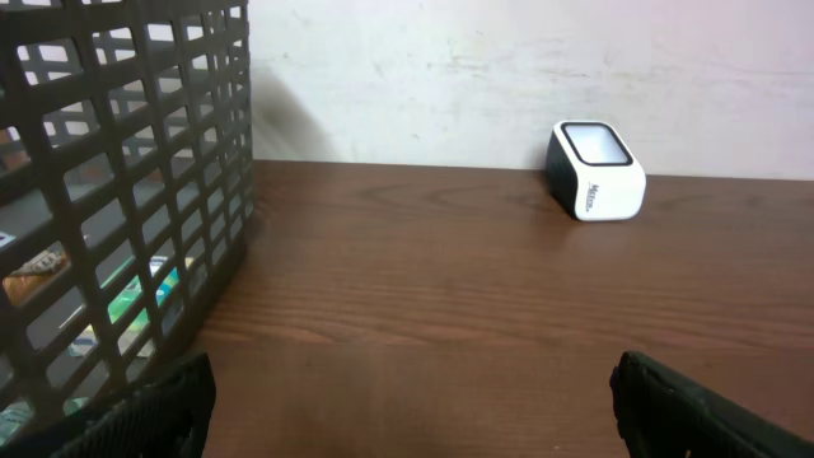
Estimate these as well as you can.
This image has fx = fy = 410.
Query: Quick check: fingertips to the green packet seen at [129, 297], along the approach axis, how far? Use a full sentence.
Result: The fingertips would draw level with the green packet seen at [129, 297] after a forward move of 105 millimetres.
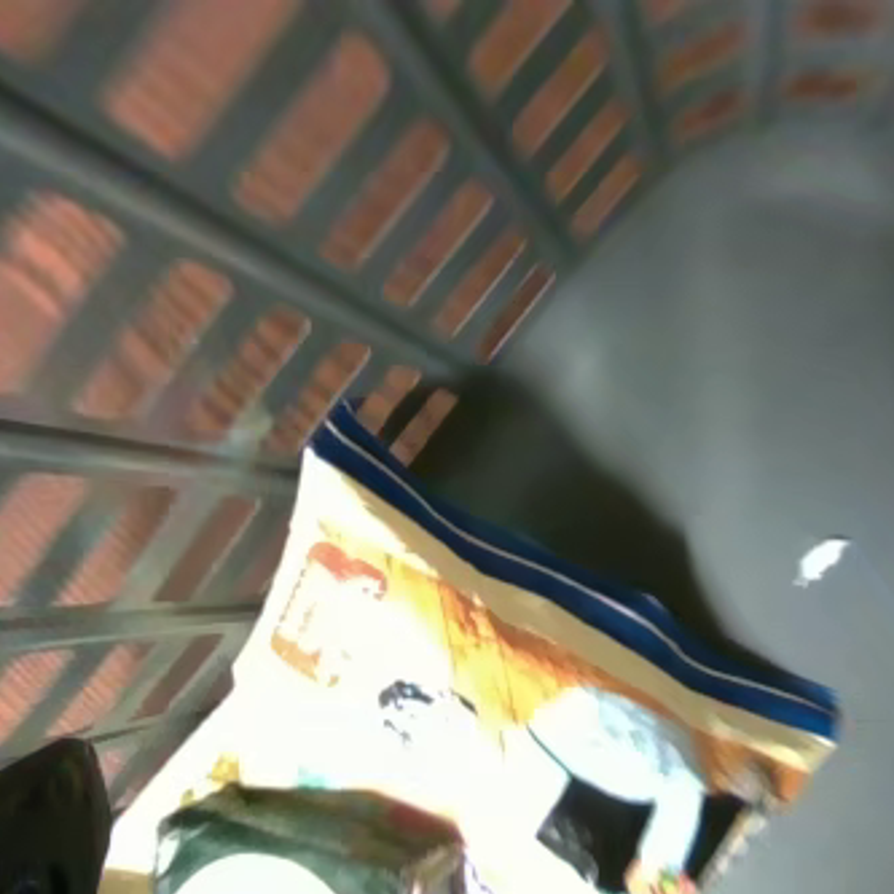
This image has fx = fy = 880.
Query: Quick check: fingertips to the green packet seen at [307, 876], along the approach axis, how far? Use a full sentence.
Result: The fingertips would draw level with the green packet seen at [307, 876] after a forward move of 49 millimetres.
